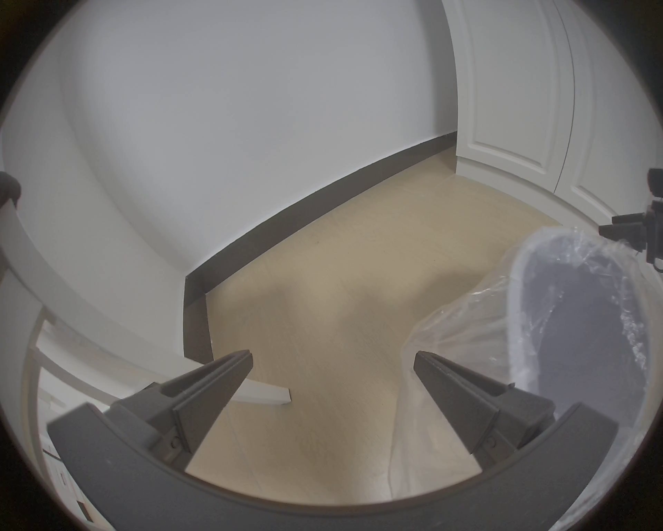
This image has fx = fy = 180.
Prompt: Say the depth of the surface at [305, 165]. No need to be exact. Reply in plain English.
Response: The range from the camera to the surface at [305, 165] is 497 mm.

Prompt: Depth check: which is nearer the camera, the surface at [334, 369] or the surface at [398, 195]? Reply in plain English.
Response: Weighing the surface at [334, 369] against the surface at [398, 195] for camera distance, the nearer is the surface at [334, 369].

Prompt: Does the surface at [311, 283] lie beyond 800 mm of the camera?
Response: no

